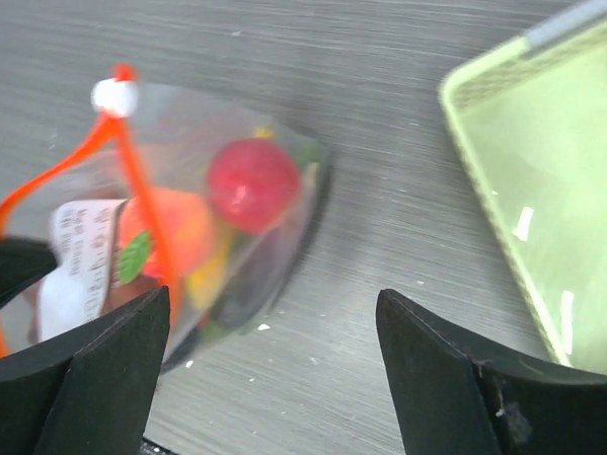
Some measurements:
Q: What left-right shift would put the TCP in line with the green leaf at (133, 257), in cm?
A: Around 10.2cm left.
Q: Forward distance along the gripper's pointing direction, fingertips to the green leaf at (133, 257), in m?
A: 0.097m or so.
